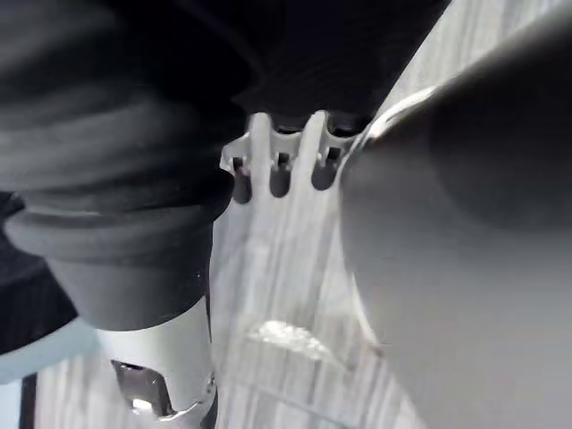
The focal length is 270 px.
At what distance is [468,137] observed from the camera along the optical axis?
0.307ft

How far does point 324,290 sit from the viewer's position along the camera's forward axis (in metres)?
0.645

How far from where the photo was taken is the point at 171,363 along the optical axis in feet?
0.253

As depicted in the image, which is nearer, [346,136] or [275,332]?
[346,136]

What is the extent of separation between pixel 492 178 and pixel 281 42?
0.396ft

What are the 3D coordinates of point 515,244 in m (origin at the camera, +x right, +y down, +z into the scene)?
(0.103, 0.008, 0.117)

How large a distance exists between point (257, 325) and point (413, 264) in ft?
2.065

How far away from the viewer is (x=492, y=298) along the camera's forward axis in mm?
91

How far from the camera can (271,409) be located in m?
0.689

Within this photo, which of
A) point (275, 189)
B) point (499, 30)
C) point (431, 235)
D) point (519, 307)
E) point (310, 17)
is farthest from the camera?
point (499, 30)

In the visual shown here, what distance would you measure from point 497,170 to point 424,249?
0.050 metres

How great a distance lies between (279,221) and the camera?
0.659 metres

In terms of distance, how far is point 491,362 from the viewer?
0.095 metres

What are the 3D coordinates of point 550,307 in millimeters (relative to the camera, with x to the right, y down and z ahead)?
(80, 24, 78)

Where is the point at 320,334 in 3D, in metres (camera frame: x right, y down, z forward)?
(0.101, 0.265, 0.652)

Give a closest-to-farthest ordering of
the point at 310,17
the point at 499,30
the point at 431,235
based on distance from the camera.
the point at 310,17 → the point at 431,235 → the point at 499,30

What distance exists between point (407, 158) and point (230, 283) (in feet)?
2.064

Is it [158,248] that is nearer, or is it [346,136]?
[158,248]

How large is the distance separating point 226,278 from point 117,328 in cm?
64.5

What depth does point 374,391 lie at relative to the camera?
61.8 centimetres

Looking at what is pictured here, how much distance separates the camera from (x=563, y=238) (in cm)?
10.2

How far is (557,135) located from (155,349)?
156mm
